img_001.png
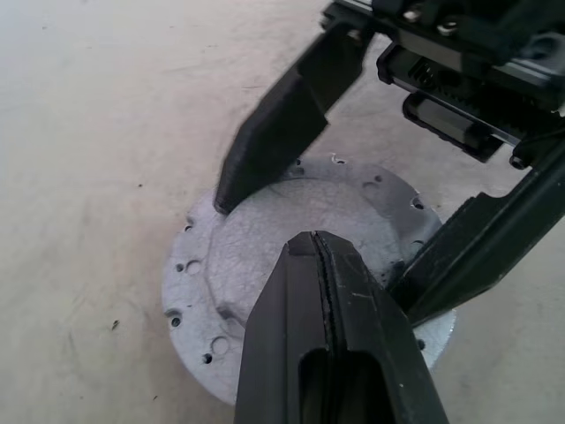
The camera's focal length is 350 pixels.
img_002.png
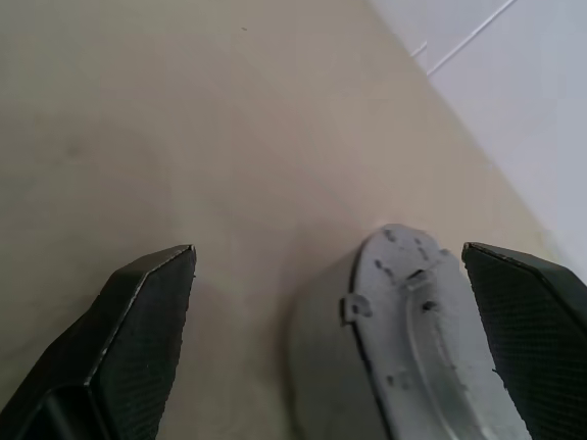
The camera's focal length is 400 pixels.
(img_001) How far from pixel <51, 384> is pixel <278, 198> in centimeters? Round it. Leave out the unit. 12
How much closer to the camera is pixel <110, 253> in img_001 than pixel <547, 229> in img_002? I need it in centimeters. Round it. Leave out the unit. 33
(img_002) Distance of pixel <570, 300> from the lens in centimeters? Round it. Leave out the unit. 7
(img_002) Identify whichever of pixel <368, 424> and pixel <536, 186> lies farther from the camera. pixel <536, 186>
